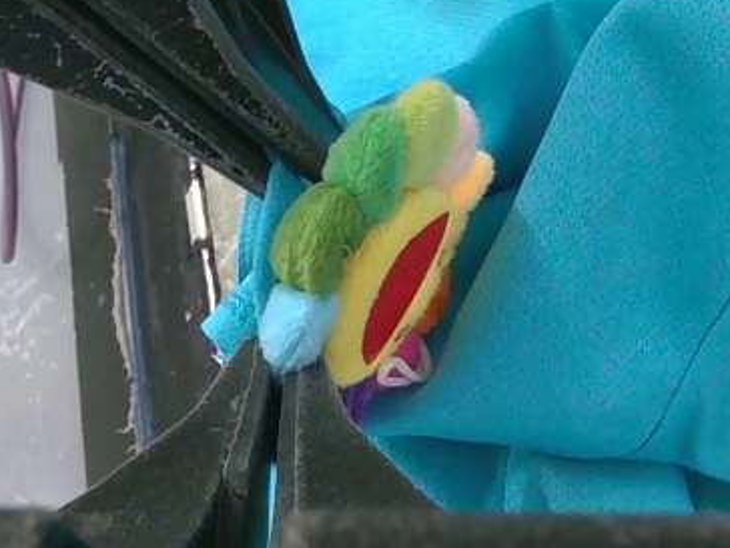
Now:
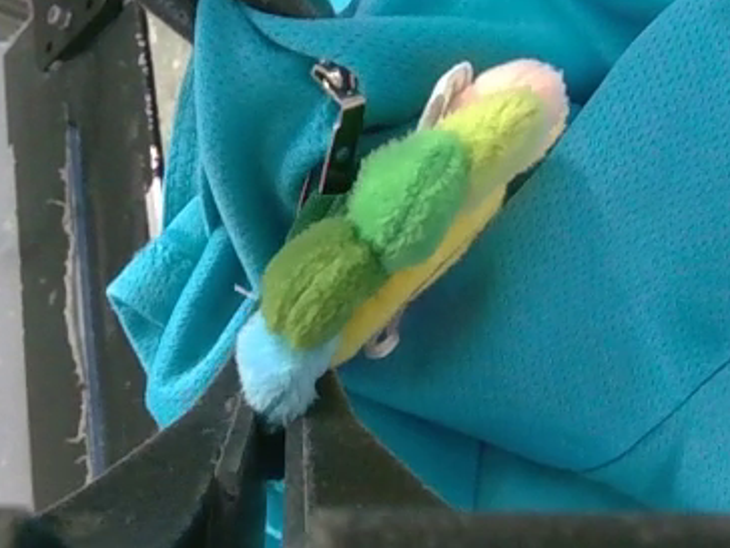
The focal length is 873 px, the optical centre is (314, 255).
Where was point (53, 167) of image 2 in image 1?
[99, 178]
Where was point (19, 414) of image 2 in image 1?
[73, 413]
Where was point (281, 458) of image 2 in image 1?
on the gripper
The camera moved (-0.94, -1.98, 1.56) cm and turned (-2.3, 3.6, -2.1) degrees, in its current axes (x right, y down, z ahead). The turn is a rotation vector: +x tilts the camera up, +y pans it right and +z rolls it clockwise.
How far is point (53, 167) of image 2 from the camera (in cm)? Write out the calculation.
Same point in image 1: (99, 178)
Lens distortion: small
Corrected for the turn = (99, 178) rotated by (2.3, -3.6, 2.1) degrees = (42, 132)
Disparity in y = 132 - 167 = -35 px
Pixels from centre = 132 - 255 = -123 px
Depth = (focal length * move down - pixels from centre * move ahead) / disparity = (873 * (-1.98) - (-123) * 1.56) / (-35) = (-1728.54 - (-191.88)) / (-35) = -1536.66 / (-35) = 43.9 cm
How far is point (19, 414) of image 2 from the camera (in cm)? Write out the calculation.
Same point in image 1: (73, 413)
Lens distortion: small
Corrected for the turn = (73, 413) rotated by (2.3, -3.6, 2.1) degrees = (9, 370)
Disparity in y = 370 - 414 = -44 px
Pixels from centre = 370 - 255 = 115 px
Depth = (focal length * move down - pixels from centre * move ahead) / disparity = (873 * (-1.98) - 115 * 1.56) / (-44) = (-1728.54 - 179.4) / (-44) = -1907.94 / (-44) = 43.4 cm
